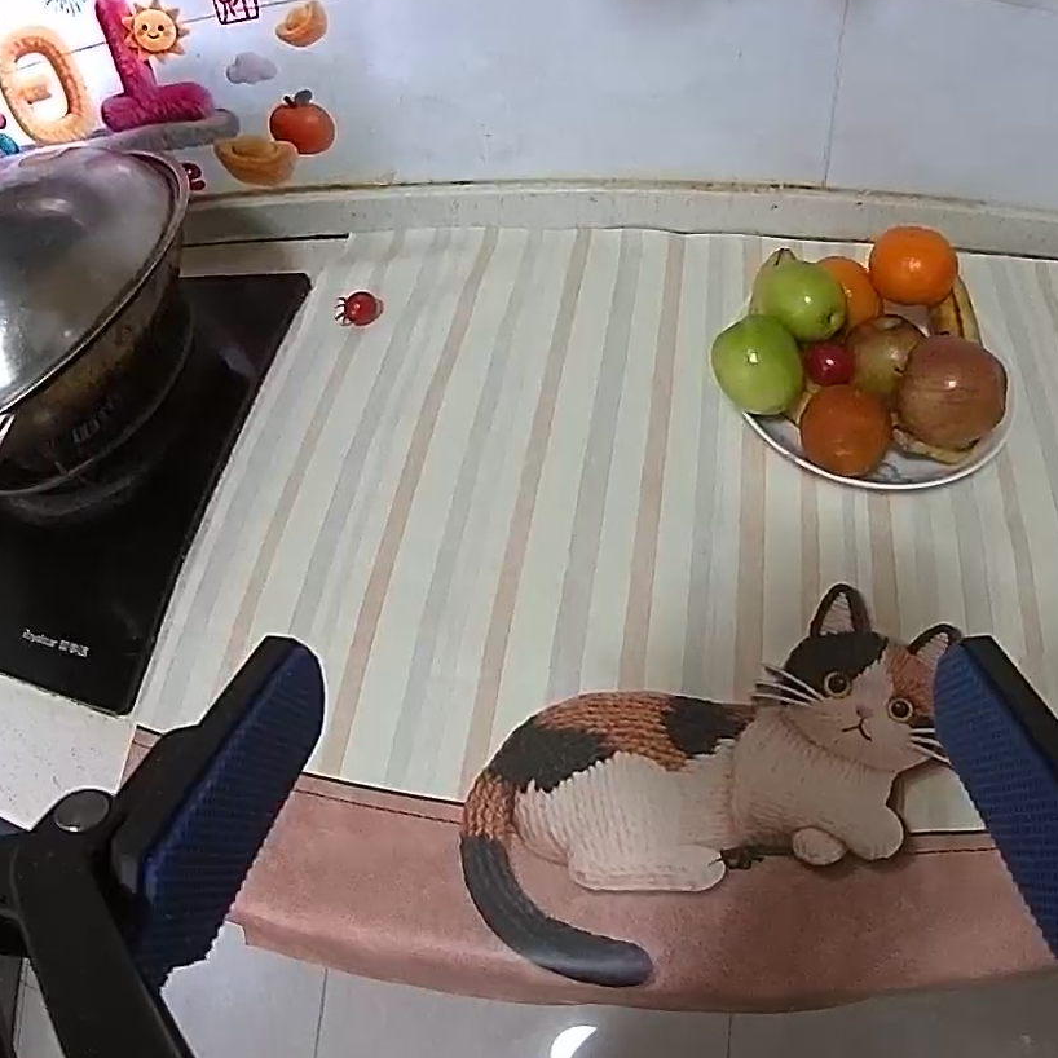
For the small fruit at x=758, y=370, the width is 5.4 centimetres.
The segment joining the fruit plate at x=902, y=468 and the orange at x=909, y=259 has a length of 14.0 centimetres.
